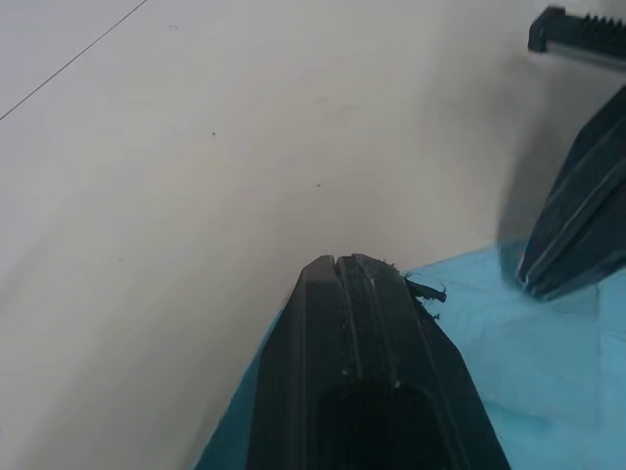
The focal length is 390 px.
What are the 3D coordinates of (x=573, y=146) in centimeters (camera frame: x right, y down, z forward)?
(6.3, -2.1, 9.3)

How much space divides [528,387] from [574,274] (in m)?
0.03

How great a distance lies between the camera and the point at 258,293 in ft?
0.32

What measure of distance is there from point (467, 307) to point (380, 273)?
31 millimetres

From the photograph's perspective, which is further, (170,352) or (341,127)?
(341,127)

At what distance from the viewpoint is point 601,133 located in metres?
0.08

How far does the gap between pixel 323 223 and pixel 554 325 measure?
62 mm

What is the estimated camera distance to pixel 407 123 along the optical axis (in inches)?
5.04

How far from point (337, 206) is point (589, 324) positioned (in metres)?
0.07

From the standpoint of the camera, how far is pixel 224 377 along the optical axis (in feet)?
0.28

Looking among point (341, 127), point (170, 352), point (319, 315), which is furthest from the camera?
point (341, 127)

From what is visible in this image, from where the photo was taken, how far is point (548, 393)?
8.0 cm

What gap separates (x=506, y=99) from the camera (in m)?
0.13

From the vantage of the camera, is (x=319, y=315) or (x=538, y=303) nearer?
(x=319, y=315)

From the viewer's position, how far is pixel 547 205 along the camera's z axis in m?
0.09

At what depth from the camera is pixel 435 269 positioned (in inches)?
3.89

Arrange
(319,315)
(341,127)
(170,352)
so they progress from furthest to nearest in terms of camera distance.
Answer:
(341,127) > (170,352) > (319,315)

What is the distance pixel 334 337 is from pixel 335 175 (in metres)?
0.07

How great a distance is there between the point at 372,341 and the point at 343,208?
0.06 metres

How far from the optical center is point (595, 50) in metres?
0.10

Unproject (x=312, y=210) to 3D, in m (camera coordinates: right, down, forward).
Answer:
(0.000, -0.007, 0.111)

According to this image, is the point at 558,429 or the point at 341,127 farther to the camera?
the point at 341,127

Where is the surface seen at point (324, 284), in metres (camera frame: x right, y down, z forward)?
(0.002, 0.010, 0.072)
